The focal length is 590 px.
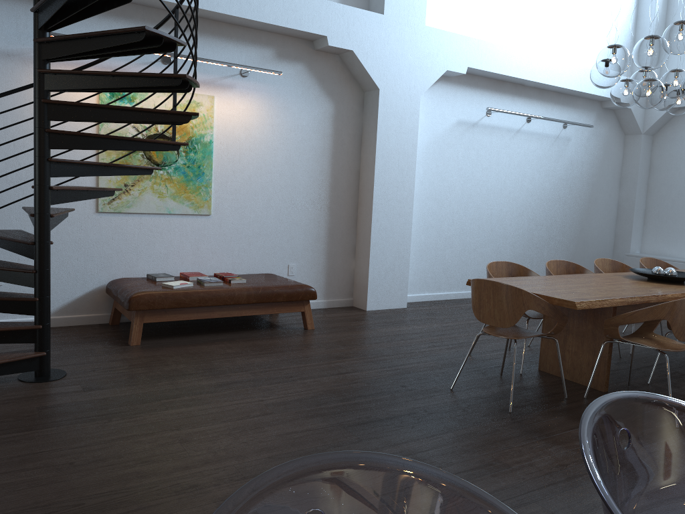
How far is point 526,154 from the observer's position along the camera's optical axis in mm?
8536

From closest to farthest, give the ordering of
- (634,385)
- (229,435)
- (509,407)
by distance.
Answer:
(229,435)
(509,407)
(634,385)

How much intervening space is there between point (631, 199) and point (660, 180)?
518 mm

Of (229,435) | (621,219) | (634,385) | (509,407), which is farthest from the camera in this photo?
(621,219)

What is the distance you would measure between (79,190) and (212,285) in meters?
1.54

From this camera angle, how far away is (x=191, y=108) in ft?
19.3

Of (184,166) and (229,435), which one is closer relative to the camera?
(229,435)

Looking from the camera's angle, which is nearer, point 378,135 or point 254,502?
point 254,502

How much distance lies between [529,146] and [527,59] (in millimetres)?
1251

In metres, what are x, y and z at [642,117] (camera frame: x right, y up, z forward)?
(4.77, 2.22, 9.44)

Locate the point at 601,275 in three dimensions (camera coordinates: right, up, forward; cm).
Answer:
(232, -16, 531)

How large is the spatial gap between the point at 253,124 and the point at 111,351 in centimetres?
278

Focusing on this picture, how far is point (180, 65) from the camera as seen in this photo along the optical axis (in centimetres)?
577

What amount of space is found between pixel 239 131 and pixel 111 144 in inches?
84.7

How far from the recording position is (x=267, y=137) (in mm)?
6350

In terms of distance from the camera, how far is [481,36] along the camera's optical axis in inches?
307

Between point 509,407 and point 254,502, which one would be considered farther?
point 509,407

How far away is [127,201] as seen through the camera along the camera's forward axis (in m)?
5.65

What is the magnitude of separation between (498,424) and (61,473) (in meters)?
2.43

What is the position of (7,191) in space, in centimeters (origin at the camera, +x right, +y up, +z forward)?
(-289, 57, 511)

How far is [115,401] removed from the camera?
3.68m

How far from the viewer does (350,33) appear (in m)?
6.40

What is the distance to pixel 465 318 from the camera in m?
6.80
